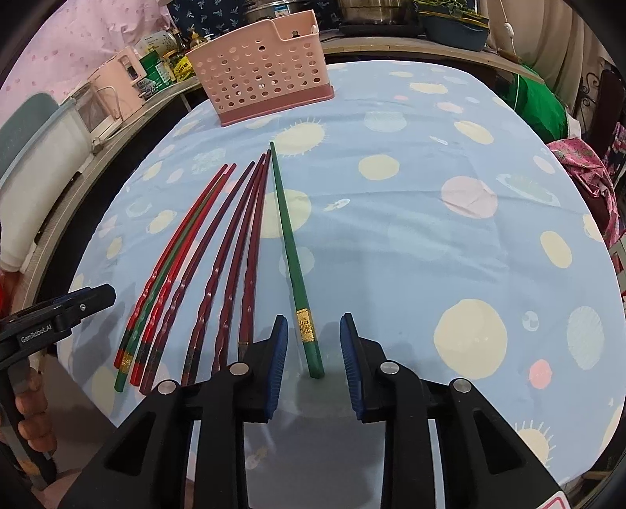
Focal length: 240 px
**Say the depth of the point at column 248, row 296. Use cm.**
15.4 centimetres

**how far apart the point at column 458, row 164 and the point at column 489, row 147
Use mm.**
62 millimetres

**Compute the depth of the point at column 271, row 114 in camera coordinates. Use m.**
0.302 metres

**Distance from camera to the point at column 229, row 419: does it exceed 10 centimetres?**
no

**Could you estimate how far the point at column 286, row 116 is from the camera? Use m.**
0.276 metres

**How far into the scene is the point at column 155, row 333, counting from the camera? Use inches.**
6.2 inches

